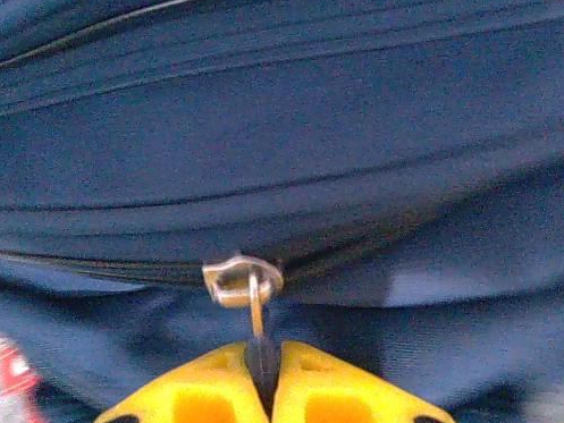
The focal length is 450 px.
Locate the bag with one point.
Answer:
[283, 102]

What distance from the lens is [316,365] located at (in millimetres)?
82

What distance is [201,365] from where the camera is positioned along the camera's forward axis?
7.9 centimetres

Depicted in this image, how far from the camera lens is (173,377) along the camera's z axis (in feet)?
0.243

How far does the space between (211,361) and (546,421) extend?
11.5 centimetres

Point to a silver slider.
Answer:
[242, 276]

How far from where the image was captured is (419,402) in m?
0.069

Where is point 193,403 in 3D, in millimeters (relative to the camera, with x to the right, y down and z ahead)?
(-14, 31, 71)

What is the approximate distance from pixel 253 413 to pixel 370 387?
20 mm

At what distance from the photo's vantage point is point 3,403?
23.9 cm

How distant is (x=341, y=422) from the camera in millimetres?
73

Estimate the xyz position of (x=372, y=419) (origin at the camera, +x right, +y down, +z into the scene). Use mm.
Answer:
(14, 32, 69)

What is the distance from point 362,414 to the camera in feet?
0.235

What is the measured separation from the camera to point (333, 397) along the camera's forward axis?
72 millimetres
